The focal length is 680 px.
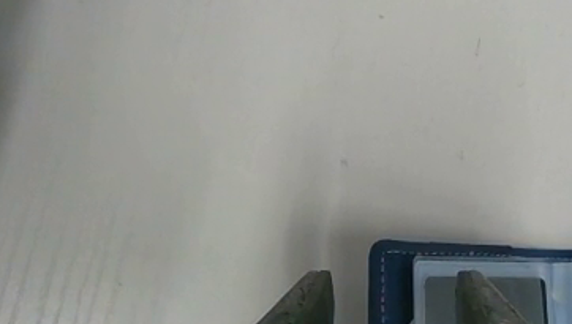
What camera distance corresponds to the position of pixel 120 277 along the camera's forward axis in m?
0.220

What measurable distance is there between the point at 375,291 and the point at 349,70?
8.5 cm

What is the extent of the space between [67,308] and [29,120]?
60 millimetres

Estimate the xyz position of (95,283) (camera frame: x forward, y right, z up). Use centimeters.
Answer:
(21.9, -5.7, -3.7)

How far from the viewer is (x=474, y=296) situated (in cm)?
12.0

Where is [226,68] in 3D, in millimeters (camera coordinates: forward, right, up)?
(240, -19, 31)

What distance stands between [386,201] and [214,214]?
0.190 feet

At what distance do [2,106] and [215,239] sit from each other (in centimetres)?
7.7

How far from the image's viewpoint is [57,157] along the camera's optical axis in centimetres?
22.7

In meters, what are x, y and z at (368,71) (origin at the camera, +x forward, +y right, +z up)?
(0.246, 0.030, 0.032)

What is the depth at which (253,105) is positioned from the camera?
0.782ft

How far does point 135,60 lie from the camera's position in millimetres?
237

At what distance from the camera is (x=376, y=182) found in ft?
0.774

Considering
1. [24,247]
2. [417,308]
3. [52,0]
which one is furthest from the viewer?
[52,0]

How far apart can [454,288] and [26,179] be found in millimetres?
135

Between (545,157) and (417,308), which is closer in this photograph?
(417,308)

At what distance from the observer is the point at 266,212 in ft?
0.753

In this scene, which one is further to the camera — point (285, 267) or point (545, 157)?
point (545, 157)

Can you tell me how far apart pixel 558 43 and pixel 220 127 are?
135 millimetres

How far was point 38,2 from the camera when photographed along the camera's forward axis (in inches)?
9.39

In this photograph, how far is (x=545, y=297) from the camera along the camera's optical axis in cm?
21.9

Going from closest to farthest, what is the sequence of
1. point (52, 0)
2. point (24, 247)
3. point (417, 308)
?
point (417, 308)
point (24, 247)
point (52, 0)
